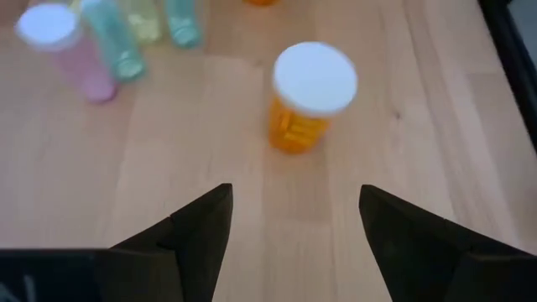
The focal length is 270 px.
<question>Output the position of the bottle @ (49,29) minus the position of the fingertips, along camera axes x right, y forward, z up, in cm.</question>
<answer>(-12.5, 2.9, 8.3)</answer>
